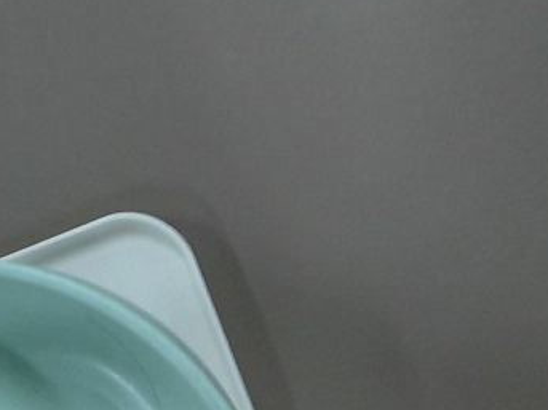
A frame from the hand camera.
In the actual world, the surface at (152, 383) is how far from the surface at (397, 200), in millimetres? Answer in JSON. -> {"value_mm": 176}
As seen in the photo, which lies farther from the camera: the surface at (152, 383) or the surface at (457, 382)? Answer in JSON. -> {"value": "surface at (457, 382)"}
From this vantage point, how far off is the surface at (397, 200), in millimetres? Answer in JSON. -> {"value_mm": 348}
